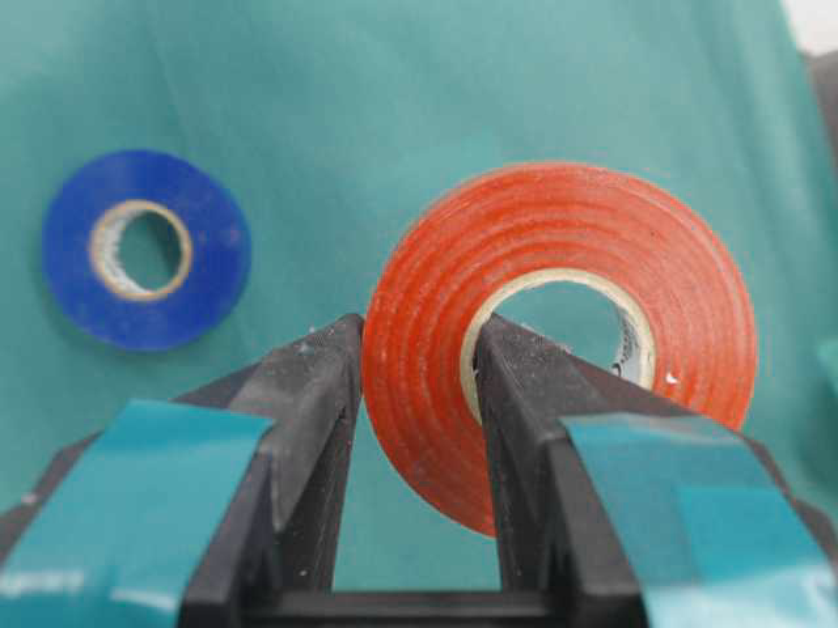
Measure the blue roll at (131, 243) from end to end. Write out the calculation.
Physical size ≈ 8.0 cm
Edge pixels: (57, 196), (231, 306)
Size in pixels = √((231 - 57)² + (306 - 196)²) = 206 px
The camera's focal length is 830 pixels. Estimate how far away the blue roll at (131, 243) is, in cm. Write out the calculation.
Depth = focal length · physical size / size in pixels = 830 · 8.0 / 206 = 32.2 cm
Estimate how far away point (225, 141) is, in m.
0.332
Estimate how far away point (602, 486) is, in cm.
8.8
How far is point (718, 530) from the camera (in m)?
0.077
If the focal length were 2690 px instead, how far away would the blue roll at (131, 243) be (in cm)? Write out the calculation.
Depth = focal length · physical size / size in pixels = 2690 · 8.0 / 206 = 104.5 cm
